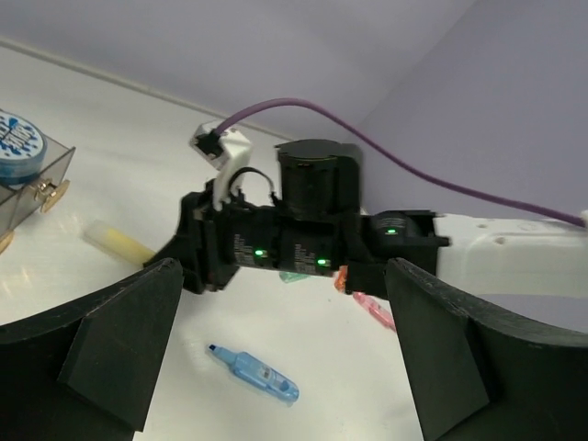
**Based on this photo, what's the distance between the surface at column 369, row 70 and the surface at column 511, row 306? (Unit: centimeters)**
60 cm

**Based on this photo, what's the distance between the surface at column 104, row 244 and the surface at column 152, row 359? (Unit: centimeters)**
30 cm

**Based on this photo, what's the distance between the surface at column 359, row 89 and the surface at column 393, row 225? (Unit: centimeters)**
67 cm

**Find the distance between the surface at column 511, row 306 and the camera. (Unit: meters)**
0.72 m

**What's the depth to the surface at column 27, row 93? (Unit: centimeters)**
44 cm

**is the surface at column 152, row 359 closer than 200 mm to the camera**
yes

